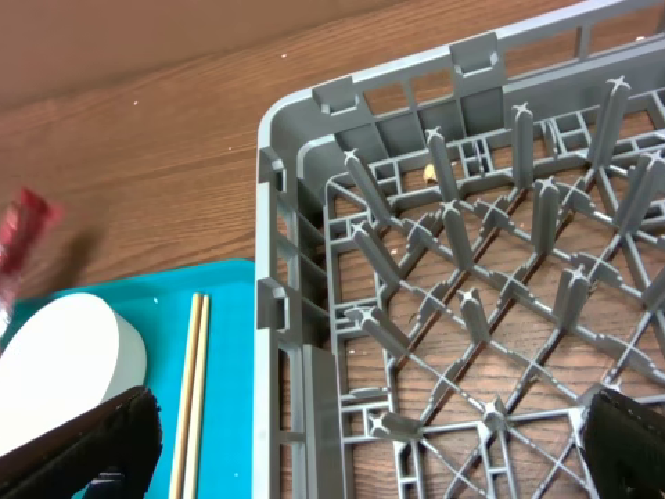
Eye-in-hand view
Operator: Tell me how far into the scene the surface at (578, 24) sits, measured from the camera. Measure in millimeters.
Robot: Approximately 262 mm.
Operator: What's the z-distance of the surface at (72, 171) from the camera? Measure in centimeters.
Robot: Approximately 55.0 cm.
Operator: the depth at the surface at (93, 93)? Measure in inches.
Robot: Approximately 23.9 in.
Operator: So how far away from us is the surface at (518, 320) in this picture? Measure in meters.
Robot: Approximately 0.290 m.
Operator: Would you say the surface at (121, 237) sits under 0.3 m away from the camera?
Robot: Nope.
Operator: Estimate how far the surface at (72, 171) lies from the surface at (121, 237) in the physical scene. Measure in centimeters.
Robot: Approximately 14.5 cm.
